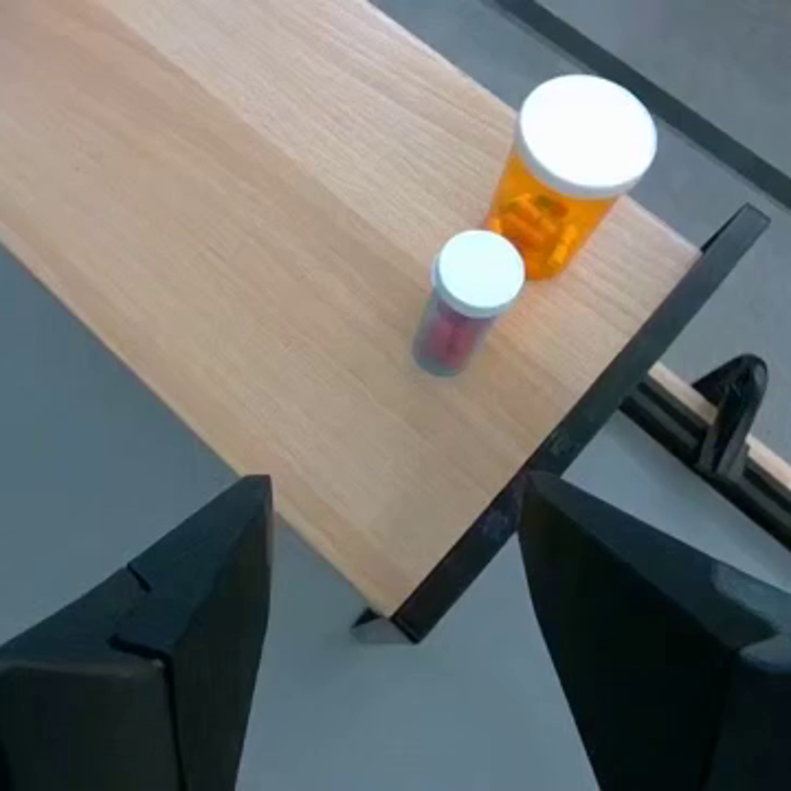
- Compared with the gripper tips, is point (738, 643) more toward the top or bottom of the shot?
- bottom
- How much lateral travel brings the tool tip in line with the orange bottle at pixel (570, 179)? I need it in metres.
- right 0.059 metres
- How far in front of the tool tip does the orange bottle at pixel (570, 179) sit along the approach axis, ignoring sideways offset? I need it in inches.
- around 5.3 inches
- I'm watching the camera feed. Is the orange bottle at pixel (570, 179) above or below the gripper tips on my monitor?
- above
